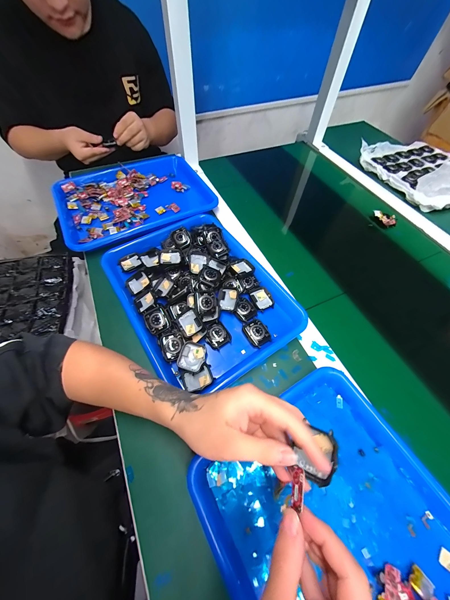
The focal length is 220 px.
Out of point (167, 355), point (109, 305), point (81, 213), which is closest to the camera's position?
point (167, 355)

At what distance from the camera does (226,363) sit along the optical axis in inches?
13.78

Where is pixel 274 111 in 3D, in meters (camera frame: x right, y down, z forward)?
(0.256, -0.981, 1.158)

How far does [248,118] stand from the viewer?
1152 mm

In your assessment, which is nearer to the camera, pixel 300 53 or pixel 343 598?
pixel 343 598

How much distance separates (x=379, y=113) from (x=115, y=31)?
1.567 meters

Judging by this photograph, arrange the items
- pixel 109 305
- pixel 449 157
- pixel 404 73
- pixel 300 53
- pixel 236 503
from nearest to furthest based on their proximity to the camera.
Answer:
pixel 236 503, pixel 109 305, pixel 449 157, pixel 300 53, pixel 404 73

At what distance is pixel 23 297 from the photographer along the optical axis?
1.622ft

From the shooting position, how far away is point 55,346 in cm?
29.0

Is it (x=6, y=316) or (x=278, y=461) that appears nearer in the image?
(x=278, y=461)

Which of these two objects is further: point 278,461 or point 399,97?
point 399,97

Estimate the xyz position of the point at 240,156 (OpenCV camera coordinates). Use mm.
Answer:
(49, -454, 701)

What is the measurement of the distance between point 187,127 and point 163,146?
0.888 ft

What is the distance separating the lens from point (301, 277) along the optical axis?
4.138ft

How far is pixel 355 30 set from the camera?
1.739 ft

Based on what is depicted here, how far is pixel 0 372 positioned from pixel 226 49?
1206 mm

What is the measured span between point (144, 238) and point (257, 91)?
1.142 meters

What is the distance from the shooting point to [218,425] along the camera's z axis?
198 mm

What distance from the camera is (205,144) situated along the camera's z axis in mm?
1219

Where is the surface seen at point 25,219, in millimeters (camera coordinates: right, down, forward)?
(-996, -404, 1108)

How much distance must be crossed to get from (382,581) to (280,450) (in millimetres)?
198

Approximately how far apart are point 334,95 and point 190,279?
2.301 ft

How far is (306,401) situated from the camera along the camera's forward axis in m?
0.321
